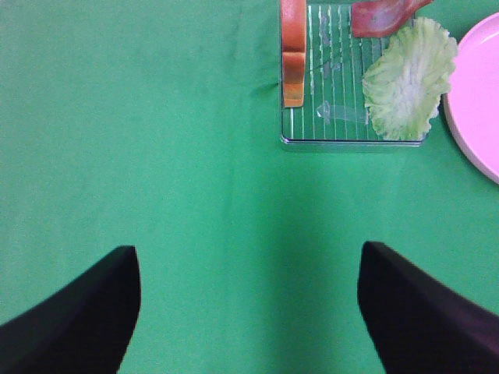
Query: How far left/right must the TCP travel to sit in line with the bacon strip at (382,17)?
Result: 15.3 centimetres to the right
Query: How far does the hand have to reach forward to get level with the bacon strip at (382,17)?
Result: 35.5 centimetres
